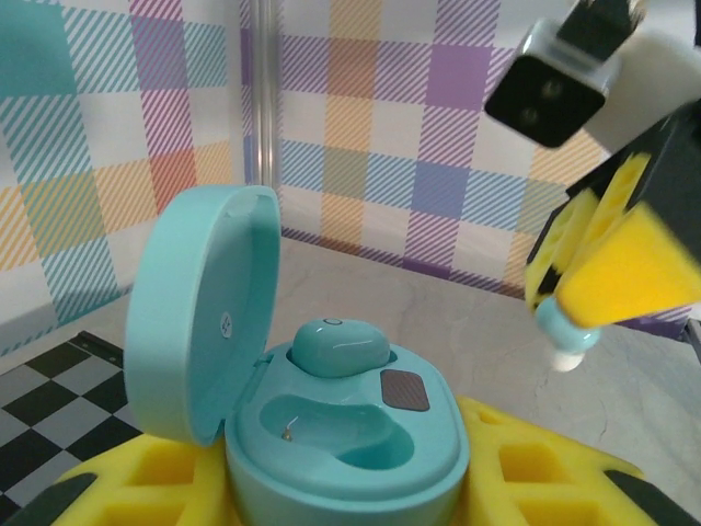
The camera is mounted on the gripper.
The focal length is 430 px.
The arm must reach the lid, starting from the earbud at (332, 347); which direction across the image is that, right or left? left
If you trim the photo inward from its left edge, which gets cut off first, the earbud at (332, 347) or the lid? the lid
